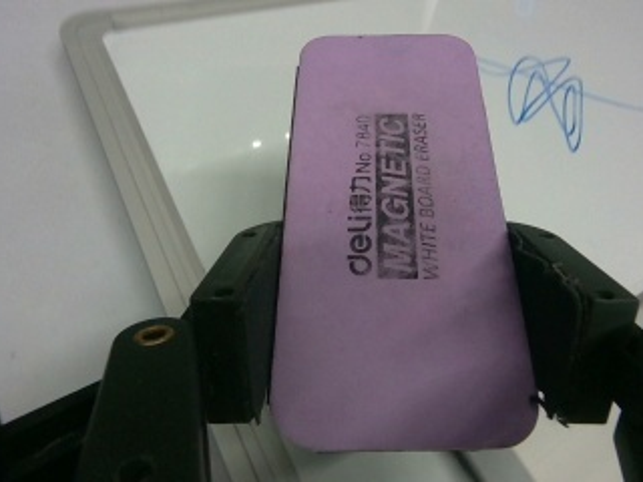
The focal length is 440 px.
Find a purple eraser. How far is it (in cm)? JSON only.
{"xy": [402, 366], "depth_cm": 8.1}
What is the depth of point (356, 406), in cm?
7.9
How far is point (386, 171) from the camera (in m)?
0.096
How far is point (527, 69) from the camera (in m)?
0.266
